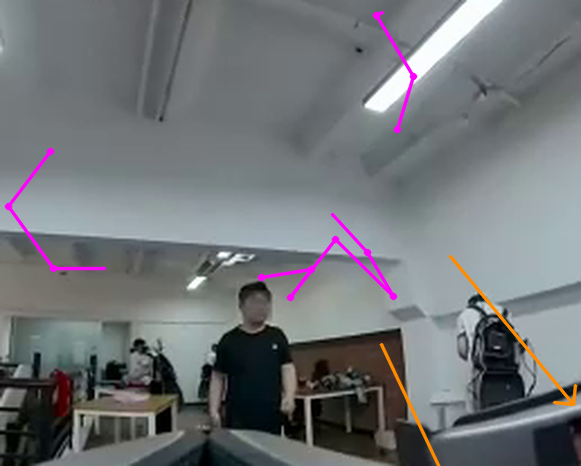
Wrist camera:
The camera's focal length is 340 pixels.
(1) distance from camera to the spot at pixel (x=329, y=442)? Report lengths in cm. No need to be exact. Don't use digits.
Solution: Four hundred forty centimetres
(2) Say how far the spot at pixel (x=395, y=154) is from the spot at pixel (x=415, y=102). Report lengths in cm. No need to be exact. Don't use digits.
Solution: Seventy-one centimetres
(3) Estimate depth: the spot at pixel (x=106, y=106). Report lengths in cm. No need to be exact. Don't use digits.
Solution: Three hundred nine centimetres
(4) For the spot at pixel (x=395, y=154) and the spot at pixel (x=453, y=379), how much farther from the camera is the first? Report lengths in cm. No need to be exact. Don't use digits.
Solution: Fifty-five centimetres
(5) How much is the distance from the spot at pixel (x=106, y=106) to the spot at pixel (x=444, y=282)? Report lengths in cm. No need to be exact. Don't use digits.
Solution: Four hundred eleven centimetres
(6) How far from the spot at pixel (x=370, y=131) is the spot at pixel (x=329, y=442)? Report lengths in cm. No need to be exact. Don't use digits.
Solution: Four hundred sixteen centimetres
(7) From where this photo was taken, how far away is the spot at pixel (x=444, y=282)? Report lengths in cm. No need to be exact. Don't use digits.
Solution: Three hundred eighty-two centimetres
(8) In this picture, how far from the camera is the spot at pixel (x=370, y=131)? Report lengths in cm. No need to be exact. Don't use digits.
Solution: Four hundred four centimetres
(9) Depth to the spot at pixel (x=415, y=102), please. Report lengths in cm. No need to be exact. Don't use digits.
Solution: Three hundred fifty-eight centimetres
